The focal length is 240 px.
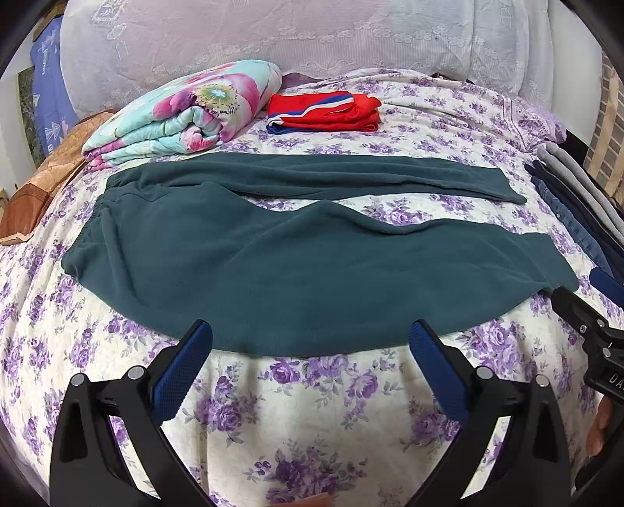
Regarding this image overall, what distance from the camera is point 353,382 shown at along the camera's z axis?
0.464 ft

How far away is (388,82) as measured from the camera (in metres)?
0.510

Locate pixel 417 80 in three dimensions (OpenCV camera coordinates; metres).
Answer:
(0.298, -0.492, 0.483)

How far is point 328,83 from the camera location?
0.579m

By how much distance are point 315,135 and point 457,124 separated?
392mm

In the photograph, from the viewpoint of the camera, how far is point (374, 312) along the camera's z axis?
17.4 cm

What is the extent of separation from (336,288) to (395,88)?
60.8 centimetres

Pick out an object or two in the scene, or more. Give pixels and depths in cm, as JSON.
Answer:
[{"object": "flowered bed", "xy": [320, 413], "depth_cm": 13.0}, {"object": "folded red garment", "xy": [323, 112], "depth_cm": 44.2}, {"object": "rolled flowered quilt", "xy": [182, 112], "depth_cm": 32.2}]

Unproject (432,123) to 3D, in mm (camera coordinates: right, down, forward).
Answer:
(293, -319, 453)

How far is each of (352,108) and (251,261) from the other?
0.427 m

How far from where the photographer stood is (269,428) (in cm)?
12.4

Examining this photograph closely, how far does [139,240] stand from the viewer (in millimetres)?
207

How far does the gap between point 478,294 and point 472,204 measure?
158 millimetres

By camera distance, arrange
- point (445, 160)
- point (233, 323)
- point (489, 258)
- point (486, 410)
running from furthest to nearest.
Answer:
point (445, 160) > point (489, 258) > point (233, 323) > point (486, 410)

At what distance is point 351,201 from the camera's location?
26.9 centimetres

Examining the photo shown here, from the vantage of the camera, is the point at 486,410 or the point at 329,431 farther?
the point at 329,431

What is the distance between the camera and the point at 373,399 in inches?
5.18

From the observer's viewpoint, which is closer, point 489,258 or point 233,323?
point 233,323
